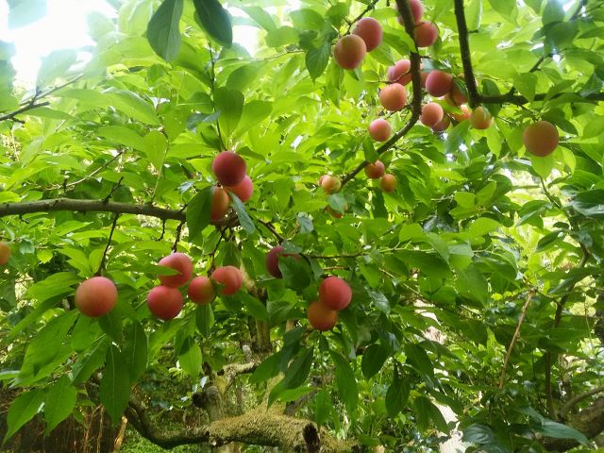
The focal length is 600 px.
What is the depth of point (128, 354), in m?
0.693
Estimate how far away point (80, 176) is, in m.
0.922
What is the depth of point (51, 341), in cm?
66.6
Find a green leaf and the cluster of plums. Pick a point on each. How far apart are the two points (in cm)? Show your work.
Green leaf: at (115, 384), depth ≈ 67.3 cm
Cluster of plums: at (196, 288), depth ≈ 67.6 cm
Difference across the image ≈ 14.1 cm
Depth difference = 67.6 - 67.3 = 0.3 cm
Total distance = √(difference across the image² + depth difference²) = √(14.1² + 0.3²) = 14.1 cm
